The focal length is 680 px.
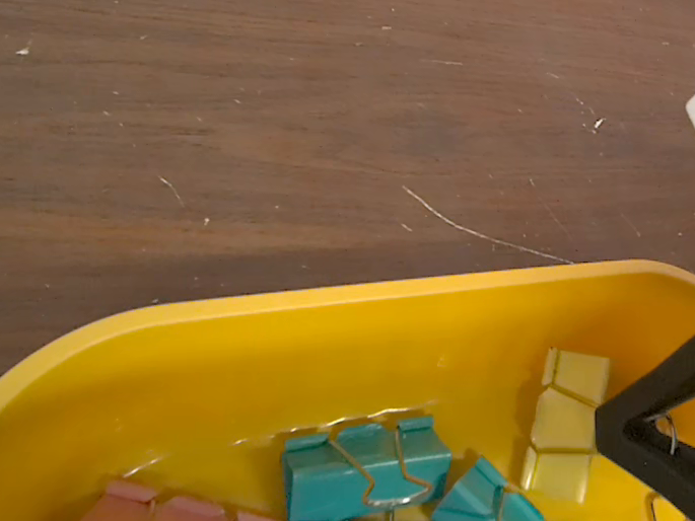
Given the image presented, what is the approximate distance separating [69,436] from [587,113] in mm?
276

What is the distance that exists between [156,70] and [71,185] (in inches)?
2.46

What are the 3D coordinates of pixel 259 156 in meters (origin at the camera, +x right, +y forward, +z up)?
(-0.033, 0.319, 0.041)

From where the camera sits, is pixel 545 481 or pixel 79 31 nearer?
pixel 545 481

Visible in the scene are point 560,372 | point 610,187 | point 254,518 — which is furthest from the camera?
point 610,187

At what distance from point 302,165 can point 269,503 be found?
13.2 centimetres

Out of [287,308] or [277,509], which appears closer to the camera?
[287,308]

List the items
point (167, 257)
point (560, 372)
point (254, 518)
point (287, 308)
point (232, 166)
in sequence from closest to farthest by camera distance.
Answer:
point (287, 308)
point (254, 518)
point (560, 372)
point (167, 257)
point (232, 166)

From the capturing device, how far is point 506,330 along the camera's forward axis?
24.7 cm

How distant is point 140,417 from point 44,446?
27 millimetres

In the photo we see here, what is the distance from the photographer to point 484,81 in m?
0.364

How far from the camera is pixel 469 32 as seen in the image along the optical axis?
0.379 meters

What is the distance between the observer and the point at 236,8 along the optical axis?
1.178ft

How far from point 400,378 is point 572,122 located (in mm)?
181

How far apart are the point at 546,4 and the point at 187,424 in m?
0.301

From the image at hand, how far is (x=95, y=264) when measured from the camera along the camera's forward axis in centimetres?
28.8

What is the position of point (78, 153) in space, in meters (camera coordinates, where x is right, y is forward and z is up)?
(-0.094, 0.308, 0.039)

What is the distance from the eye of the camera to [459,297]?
22.6 centimetres

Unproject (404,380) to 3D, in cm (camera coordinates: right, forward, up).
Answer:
(2.3, 26.0, -4.1)

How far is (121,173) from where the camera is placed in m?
0.306

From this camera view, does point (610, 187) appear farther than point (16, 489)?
Yes

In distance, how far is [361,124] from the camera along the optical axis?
336 mm

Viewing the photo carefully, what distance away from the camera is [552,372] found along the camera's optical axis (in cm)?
26.3
